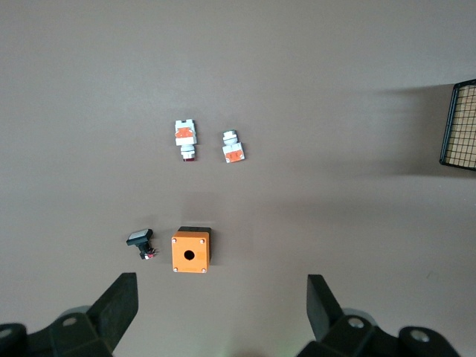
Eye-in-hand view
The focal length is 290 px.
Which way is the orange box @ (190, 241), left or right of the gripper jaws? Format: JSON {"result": "left"}
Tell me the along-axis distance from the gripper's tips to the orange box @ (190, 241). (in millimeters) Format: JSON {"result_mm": 412}
